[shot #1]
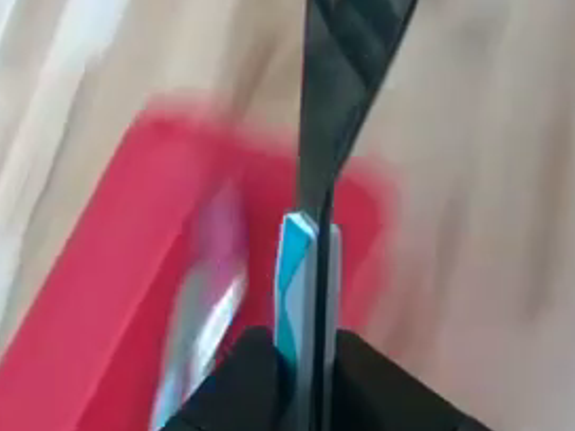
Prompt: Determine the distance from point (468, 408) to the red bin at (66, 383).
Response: Around 186 millimetres, point to point.

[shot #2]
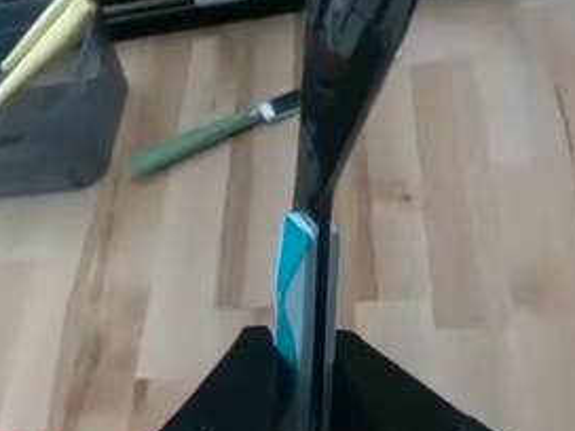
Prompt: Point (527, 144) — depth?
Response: It's about 454 millimetres away.

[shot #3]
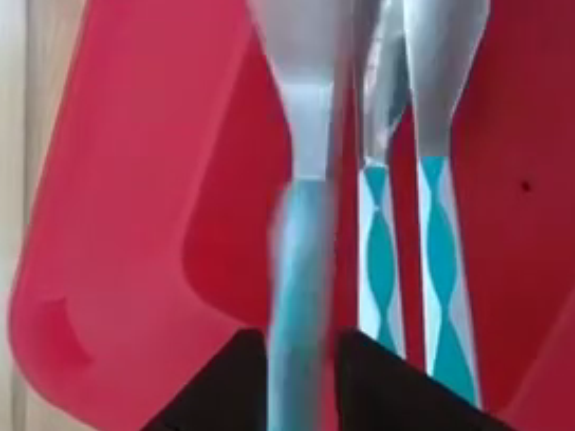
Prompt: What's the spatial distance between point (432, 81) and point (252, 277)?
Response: Just about 86 millimetres.

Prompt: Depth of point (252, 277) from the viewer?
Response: Point (252, 277) sits about 207 millimetres away.

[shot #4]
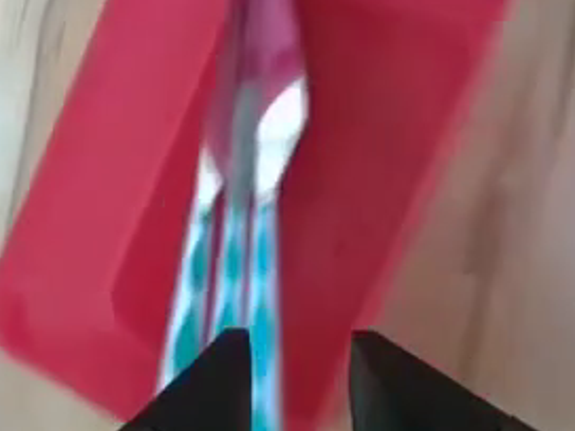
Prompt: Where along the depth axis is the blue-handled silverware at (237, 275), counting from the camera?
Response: Somewhere near 227 millimetres.

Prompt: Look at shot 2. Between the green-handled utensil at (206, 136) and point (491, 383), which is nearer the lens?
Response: It looks like point (491, 383) is nearer.

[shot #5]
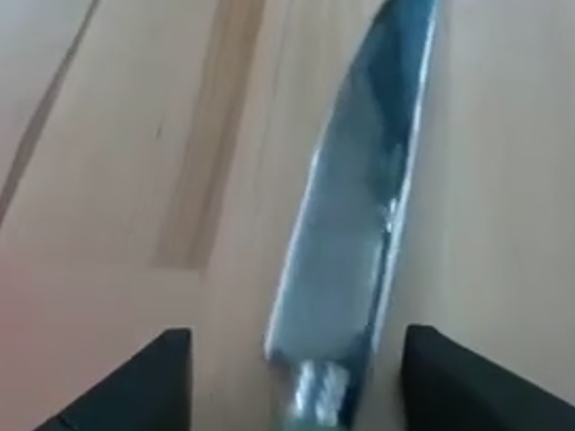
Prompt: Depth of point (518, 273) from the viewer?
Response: 118 millimetres, roughly.

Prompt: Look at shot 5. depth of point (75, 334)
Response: I'd say 126 millimetres.

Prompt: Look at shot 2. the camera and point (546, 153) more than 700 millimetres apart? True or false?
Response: false

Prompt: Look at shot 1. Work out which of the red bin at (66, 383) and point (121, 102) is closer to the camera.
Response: The red bin at (66, 383).

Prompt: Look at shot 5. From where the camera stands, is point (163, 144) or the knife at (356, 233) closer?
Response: The knife at (356, 233) sits closer.

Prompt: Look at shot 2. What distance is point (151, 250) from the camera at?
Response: Depth: 460 millimetres.

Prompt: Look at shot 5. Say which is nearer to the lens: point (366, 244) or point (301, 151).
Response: Pretty sure it's point (366, 244).

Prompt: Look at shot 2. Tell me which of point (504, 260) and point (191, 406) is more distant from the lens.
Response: Point (504, 260), I'd say.

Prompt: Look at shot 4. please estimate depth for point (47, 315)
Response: Around 256 millimetres.

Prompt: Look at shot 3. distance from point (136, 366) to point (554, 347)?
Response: Around 109 millimetres.

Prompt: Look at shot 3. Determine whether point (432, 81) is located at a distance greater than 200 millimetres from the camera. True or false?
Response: false

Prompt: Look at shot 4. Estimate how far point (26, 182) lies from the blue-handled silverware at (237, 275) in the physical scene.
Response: I get 140 millimetres.

